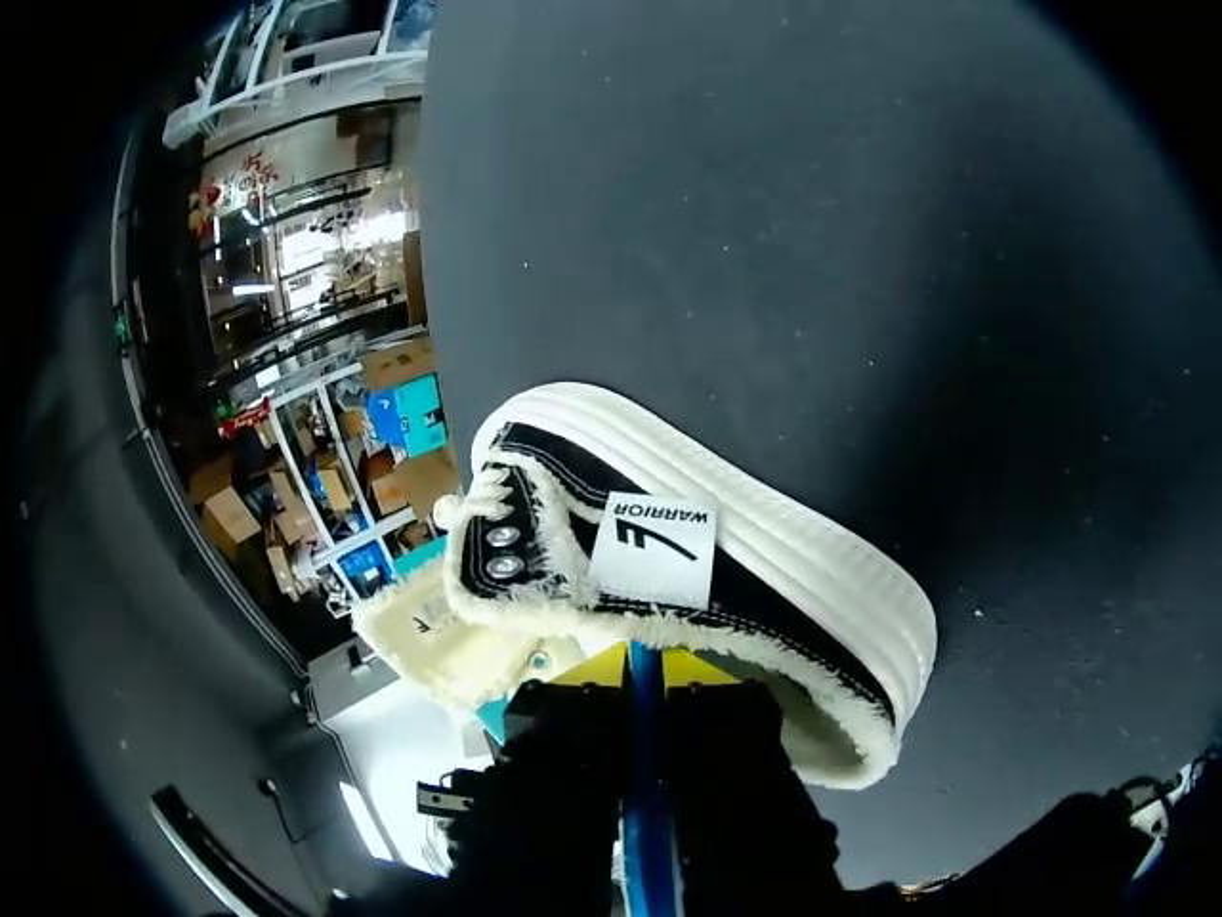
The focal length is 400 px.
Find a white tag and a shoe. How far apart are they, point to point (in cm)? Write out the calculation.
White tag: pixel (655, 545), depth ≈ 10.6 cm
Shoe: pixel (812, 612), depth ≈ 8.9 cm
Gap in the image plane ≈ 4.1 cm
Depth gap = 10.6 − 8.9 = 1.7 cm
Total distance = √(gap in the image plane² + depth gap²) = √(4.1² + 1.7²) = 4.4 cm
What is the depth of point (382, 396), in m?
1.233
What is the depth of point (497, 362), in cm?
27.4
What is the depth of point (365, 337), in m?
2.001
